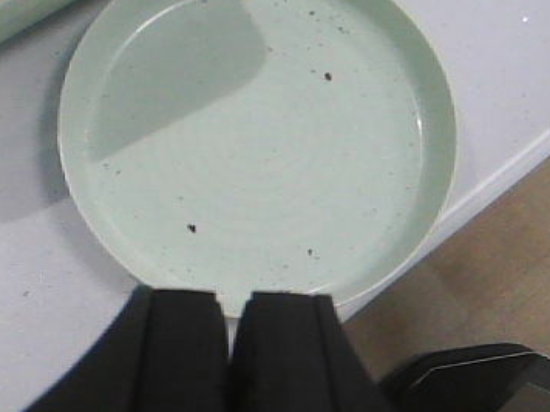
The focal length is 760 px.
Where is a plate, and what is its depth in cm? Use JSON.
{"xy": [258, 122], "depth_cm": 36.5}
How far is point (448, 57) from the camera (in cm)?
38.8
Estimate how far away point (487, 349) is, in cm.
109.5
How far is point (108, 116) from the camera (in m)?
0.361
